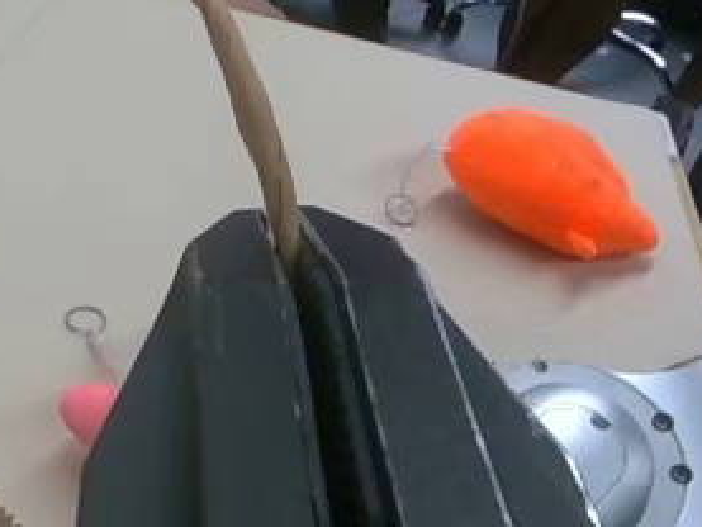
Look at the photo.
> Say which is more distant from the camera: the point at 556,371 or the point at 343,312.
the point at 556,371
> Is the point at 79,338 in front of the point at 553,378, as seen from the camera? True or false?
false
> distance camera the point at 366,462
6.7 centimetres
> Need depth of the point at 282,226 from the camera.
8.9 centimetres
> camera to the point at 292,338 distance pls
7.3 centimetres
